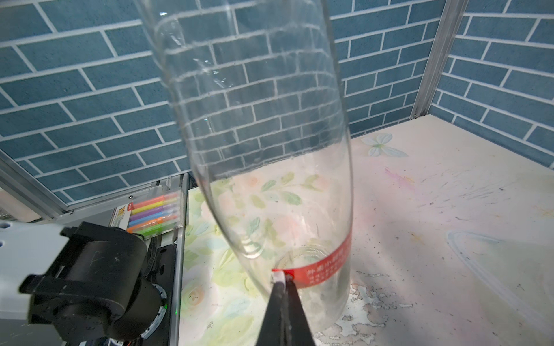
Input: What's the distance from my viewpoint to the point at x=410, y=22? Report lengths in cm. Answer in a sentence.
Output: That's 48.1 centimetres.
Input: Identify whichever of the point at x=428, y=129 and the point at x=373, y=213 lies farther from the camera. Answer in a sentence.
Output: That's the point at x=428, y=129.
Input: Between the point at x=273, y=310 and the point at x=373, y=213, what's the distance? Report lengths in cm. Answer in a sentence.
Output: It's about 34.0 centimetres.
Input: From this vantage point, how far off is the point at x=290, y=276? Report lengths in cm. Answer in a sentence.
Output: I'd say 8.8 centimetres.
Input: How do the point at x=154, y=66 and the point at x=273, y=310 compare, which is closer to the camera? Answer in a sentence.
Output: I'd say the point at x=273, y=310.
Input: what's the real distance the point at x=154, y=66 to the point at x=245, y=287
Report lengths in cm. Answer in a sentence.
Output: I'd say 40.1 centimetres.
